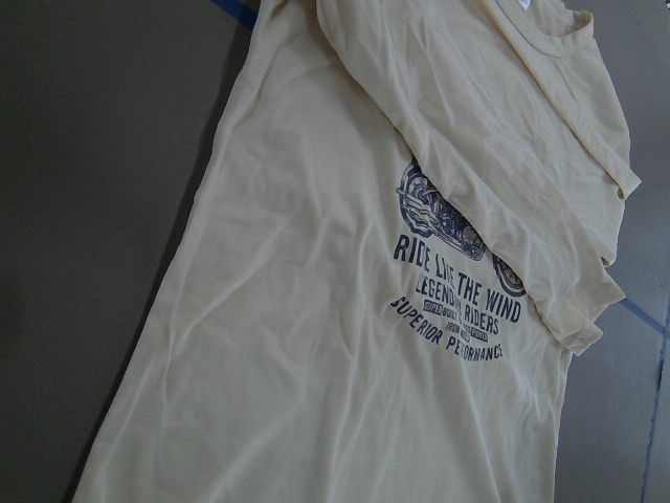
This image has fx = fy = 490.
in the picture how much farther away pixel [594, 147] is than pixel [462, 103]
In cm, please. -> 12.4 cm
Quick one: depth of pixel [105, 316]? In cm, please. -> 21.1 cm
If you measured from the camera, how much farther would pixel [460, 107] be than pixel [246, 349]? In cm, please. -> 10.1 cm
the depth at pixel [236, 205]? In cm, please. -> 24.7 cm
